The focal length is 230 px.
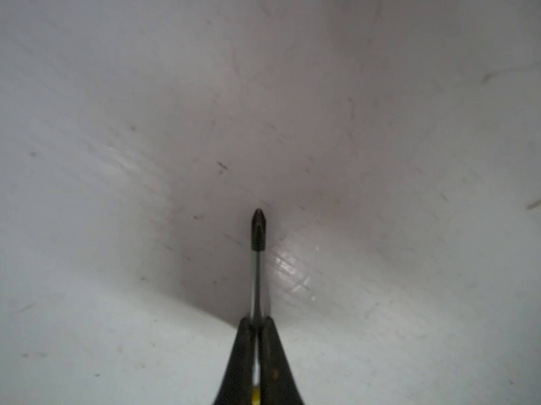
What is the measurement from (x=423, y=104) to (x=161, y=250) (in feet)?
0.302

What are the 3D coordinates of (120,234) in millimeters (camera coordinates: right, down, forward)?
(-50, 10, 72)

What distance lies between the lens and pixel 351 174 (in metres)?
0.074

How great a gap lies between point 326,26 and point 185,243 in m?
0.073

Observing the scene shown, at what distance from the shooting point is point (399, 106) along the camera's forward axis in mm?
67

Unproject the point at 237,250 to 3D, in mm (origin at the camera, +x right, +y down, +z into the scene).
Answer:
(-12, 16, 81)

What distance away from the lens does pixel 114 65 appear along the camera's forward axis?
54mm

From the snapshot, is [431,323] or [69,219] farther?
[431,323]

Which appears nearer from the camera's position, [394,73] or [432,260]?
[394,73]

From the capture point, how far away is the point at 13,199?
63 millimetres

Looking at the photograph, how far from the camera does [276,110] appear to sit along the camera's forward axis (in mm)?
64

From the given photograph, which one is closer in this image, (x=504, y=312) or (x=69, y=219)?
(x=69, y=219)

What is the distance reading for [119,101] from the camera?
57 millimetres

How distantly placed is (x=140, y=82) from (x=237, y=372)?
0.080 metres

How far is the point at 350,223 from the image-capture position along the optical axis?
8.1 cm

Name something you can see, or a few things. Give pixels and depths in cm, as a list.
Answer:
- thin shaft (257, 276): 8.5 cm

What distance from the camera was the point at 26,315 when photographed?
0.080 m

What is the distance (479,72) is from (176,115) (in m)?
0.084
